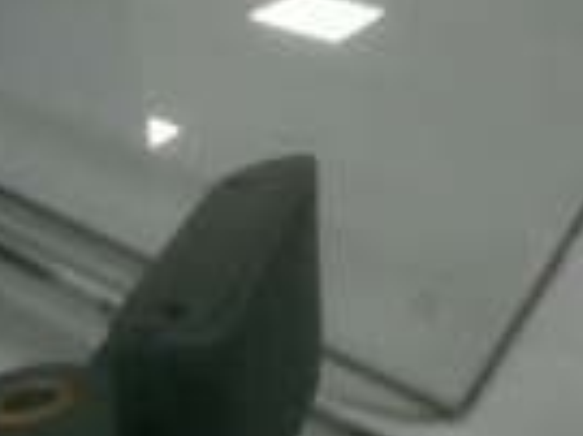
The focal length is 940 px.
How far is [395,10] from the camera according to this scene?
0.206 meters

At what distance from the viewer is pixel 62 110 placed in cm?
22.4

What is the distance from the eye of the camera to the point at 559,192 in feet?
0.567

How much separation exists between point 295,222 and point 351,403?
8.5cm

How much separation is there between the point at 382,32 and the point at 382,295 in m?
0.062

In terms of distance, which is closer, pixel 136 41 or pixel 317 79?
pixel 317 79

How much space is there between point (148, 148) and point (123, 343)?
0.141m

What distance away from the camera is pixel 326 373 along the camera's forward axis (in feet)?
0.566

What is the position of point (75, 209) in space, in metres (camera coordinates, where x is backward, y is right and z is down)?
(-0.208, -0.044, -0.002)

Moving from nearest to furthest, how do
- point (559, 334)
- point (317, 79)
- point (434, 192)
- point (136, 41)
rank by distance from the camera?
point (559, 334) → point (434, 192) → point (317, 79) → point (136, 41)

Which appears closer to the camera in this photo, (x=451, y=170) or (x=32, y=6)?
(x=451, y=170)

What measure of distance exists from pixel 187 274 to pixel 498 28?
0.134 metres

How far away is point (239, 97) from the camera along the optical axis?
0.208 meters

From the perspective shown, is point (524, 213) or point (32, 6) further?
point (32, 6)

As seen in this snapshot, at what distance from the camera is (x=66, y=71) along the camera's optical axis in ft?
0.751

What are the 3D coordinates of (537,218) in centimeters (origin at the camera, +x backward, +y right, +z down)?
(-17.2, 4.6, 0.0)

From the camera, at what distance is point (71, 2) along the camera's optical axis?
23.9 cm

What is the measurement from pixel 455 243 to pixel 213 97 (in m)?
0.067

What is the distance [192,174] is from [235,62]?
29 millimetres

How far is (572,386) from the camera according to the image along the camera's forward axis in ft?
0.511

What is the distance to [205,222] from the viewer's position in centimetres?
8.7

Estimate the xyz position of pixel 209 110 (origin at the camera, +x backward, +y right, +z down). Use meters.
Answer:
(-0.209, -0.017, -0.024)

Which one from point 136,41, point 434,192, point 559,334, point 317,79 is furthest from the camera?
point 136,41
